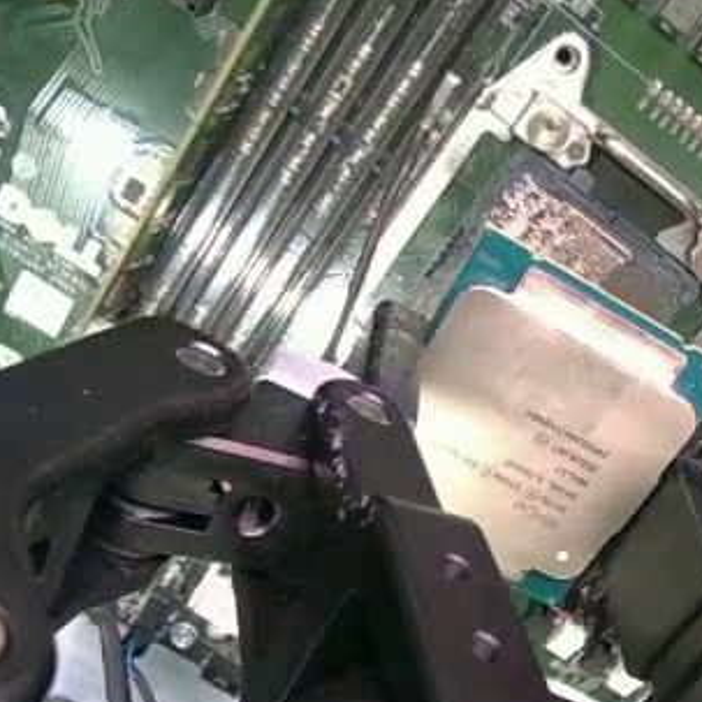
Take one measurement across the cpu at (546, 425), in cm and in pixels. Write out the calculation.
Actual size ≈ 4.2 cm
Endpoints: (424, 351), (651, 490)
Size in the image = √((651 − 424)² + (490 − 351)²) = 266 px
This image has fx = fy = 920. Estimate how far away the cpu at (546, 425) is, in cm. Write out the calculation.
Depth = focal length × actual size ÷ size in the image = 920 × 4.2 ÷ 266 = 14.5 cm
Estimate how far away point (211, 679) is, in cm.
27.0
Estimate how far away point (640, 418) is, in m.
0.140
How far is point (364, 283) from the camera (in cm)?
21.0
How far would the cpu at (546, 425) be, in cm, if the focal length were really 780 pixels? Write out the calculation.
Depth = focal length × actual size ÷ size in the image = 780 × 4.2 ÷ 266 = 12.3 cm
